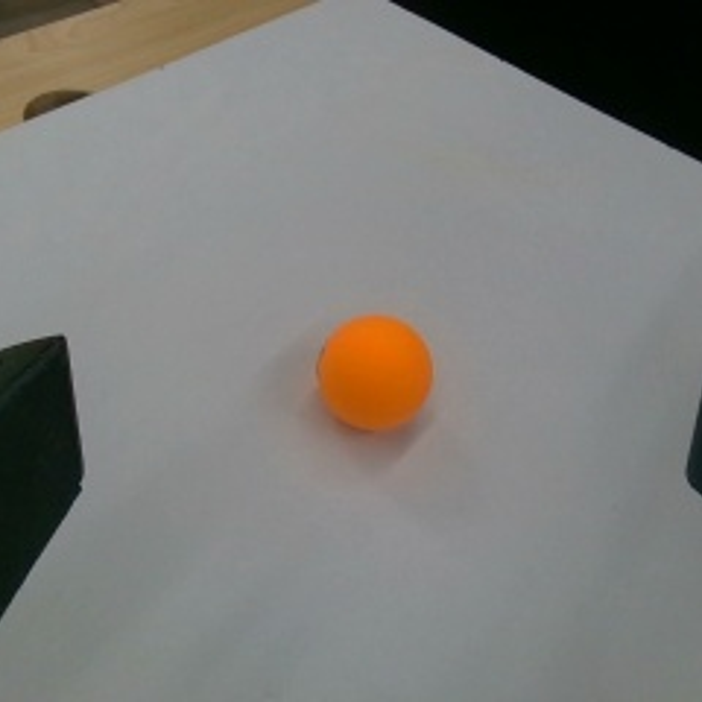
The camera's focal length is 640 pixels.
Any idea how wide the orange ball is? 0.039 meters.
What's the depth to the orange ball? 0.209 meters.
